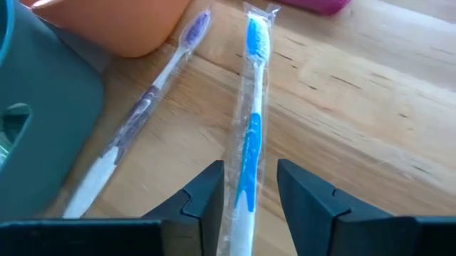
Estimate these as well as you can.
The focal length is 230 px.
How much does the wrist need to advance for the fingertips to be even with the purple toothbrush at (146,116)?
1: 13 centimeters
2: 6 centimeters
2

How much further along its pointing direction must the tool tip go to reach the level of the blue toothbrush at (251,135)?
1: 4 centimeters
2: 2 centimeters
1

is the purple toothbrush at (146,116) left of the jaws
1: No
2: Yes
2

